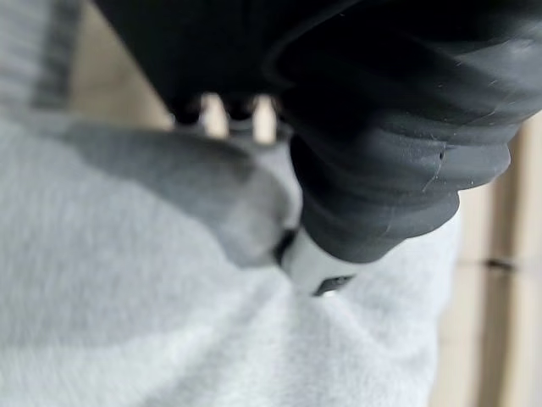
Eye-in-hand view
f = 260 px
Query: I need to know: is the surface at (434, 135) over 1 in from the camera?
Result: Yes
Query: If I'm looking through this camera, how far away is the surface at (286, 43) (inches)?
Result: 2.9 in
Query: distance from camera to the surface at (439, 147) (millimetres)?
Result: 69 mm
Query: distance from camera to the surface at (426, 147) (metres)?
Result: 0.069 m
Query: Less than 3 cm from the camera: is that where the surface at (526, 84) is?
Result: No
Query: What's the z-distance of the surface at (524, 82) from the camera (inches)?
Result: 2.5 in
